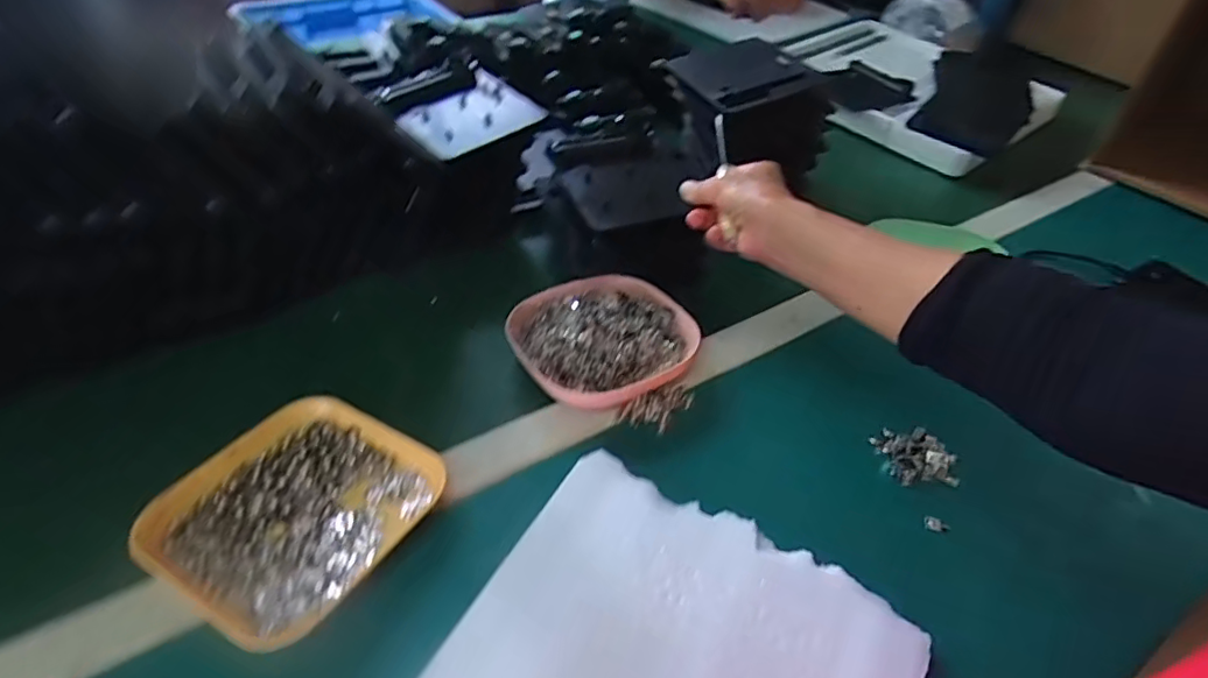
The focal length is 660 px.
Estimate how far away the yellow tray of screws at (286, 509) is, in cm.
41.8
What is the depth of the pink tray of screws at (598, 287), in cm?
52.5
